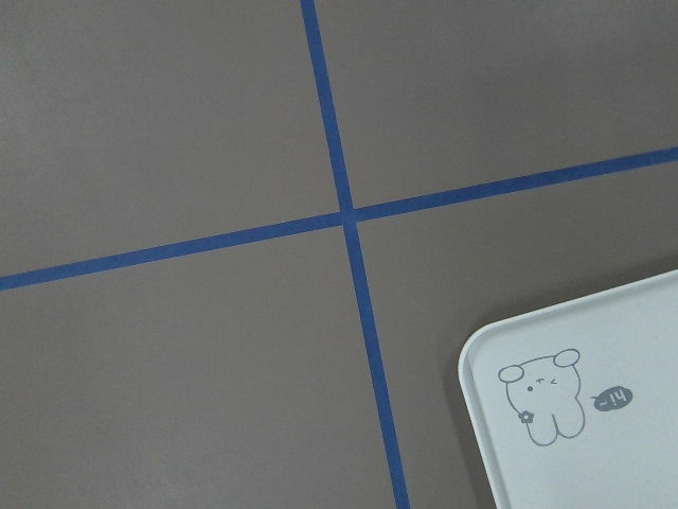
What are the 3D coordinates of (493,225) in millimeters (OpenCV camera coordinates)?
(111, -23, 357)

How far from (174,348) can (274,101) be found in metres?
0.20

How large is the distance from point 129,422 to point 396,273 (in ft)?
0.74

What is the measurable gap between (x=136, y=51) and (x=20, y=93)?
9.3cm

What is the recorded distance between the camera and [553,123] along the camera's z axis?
0.36 metres

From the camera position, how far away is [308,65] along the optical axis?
360mm

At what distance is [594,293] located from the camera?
14.01 inches

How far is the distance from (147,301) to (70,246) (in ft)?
0.23

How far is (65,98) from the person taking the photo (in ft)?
1.20

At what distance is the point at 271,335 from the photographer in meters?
0.36

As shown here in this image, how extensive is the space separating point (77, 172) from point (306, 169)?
170mm

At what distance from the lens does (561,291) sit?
35.6 centimetres

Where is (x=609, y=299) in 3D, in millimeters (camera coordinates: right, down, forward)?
(194, 30, 353)

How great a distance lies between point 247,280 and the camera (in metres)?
0.36

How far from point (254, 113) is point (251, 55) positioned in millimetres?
43

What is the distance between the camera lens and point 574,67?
35.6 centimetres

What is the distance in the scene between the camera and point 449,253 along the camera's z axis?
0.36m

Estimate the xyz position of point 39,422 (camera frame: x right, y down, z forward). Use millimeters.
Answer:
(-224, 124, 367)
